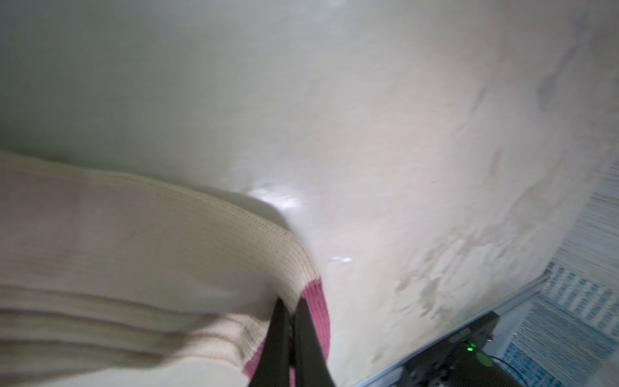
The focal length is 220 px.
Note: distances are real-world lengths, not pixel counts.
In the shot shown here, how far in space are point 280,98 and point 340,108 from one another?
0.025m

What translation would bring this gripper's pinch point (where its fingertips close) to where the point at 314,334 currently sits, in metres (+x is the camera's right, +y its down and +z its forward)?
(0.005, -0.004, -0.023)

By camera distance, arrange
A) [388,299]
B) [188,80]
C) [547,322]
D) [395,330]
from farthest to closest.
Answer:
[547,322]
[395,330]
[388,299]
[188,80]

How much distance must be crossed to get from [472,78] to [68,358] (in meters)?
0.204

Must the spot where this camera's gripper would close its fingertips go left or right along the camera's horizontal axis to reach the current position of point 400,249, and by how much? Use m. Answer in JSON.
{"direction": "right", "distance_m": 0.064}

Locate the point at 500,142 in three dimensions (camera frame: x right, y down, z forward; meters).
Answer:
(0.136, -0.029, 0.146)

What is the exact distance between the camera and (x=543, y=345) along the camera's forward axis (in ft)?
1.445

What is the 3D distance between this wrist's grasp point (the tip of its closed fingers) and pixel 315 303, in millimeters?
18

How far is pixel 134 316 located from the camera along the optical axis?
3.13 inches

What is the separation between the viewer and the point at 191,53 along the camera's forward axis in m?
0.058

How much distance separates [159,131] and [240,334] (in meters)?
0.087

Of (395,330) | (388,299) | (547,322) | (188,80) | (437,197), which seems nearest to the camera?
(188,80)

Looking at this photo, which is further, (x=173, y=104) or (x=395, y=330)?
(x=395, y=330)

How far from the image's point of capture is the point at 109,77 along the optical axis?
0.053 metres

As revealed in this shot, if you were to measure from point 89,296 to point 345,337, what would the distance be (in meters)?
0.141

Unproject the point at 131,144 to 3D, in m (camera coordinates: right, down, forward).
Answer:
(-0.046, -0.011, 0.060)

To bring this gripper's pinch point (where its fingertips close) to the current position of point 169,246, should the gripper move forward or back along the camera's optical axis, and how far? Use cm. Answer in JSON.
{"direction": "back", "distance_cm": 2.1}

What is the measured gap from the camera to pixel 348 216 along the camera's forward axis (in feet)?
0.348

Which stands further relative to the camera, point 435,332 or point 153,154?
point 435,332

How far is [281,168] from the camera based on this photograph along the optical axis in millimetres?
82

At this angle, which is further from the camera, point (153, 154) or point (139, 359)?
point (139, 359)

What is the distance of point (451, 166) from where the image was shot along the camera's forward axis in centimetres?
13.1

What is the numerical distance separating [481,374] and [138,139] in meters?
0.375

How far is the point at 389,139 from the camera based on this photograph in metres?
0.100

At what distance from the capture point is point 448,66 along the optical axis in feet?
0.330

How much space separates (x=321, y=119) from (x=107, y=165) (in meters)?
0.067

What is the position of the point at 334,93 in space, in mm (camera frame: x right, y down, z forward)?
(13, -33, 80)
